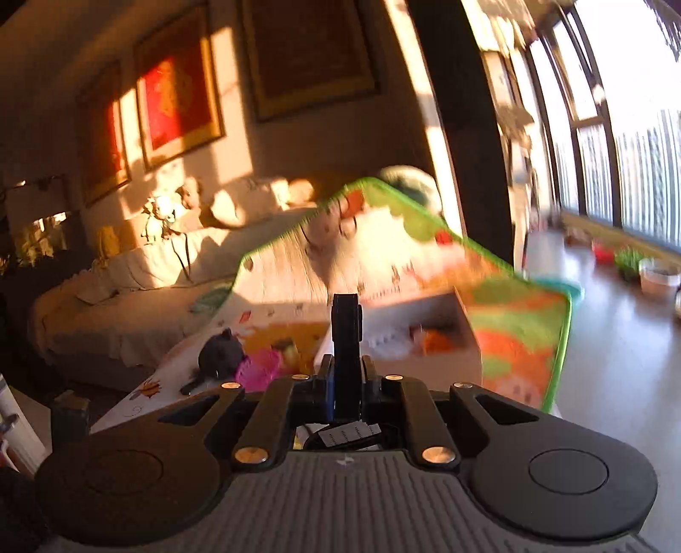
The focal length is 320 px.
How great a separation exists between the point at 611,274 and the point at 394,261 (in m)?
1.962

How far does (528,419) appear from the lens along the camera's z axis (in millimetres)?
65

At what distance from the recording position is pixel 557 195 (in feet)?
10.053

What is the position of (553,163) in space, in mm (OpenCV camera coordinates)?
(2490, -1479, 2985)

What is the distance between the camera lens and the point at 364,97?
1.415 m

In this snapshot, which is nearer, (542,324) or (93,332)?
(542,324)

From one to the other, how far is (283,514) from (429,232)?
76.8cm

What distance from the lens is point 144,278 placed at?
1.780 m

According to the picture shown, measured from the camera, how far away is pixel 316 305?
2.958 ft

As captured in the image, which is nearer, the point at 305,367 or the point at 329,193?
the point at 305,367

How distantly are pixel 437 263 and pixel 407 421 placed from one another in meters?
0.716

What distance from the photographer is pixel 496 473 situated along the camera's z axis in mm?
46

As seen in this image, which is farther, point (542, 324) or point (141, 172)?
point (141, 172)

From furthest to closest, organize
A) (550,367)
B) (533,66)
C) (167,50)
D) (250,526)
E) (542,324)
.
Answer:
(533,66) > (167,50) > (542,324) > (550,367) > (250,526)

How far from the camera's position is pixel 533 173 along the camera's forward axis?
3008 mm

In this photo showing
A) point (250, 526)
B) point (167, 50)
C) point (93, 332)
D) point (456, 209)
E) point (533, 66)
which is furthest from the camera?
point (533, 66)

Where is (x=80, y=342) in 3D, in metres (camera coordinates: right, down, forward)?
(-1.438, 0.299, 1.255)

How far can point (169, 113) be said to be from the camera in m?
1.616

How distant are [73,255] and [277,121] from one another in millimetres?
2031

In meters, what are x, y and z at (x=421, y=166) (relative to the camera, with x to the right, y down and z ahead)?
(0.286, -0.458, 1.120)

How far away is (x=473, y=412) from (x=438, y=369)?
0.286 m

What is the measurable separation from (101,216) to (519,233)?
299.4 cm

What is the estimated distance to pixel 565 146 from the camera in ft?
8.625
